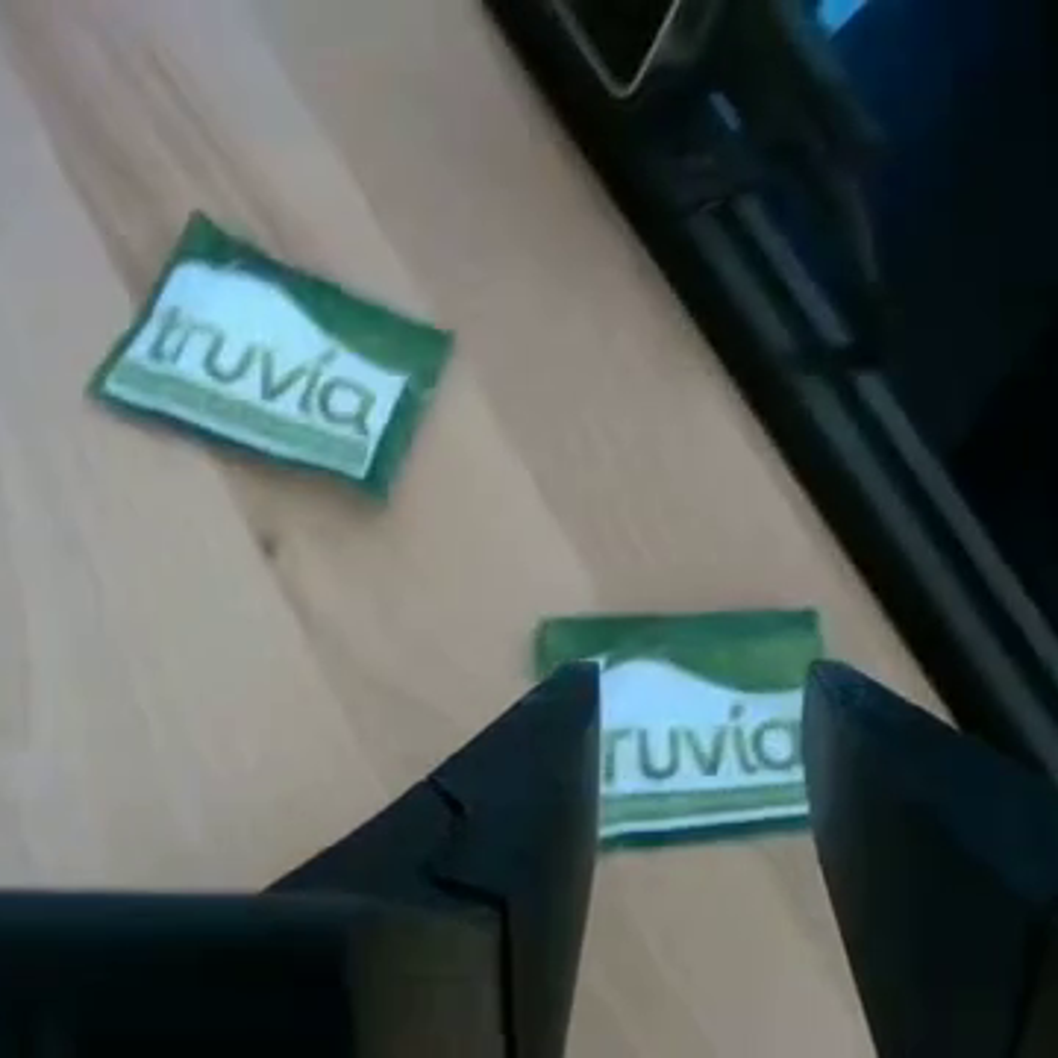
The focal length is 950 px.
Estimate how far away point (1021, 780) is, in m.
0.07
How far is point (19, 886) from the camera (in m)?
0.13
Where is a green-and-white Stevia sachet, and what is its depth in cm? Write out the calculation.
Pixel: (265, 357)
Edges: (147, 303), (412, 431)
Size in pixels = sqrt((412 - 147)^2 + (431 - 303)^2) = 294 px
Physical size ≈ 5.0 cm
Depth = focal length * physical size / size in pixels = 950 * 5.0 / 294 = 16.2 cm
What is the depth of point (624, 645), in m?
0.16
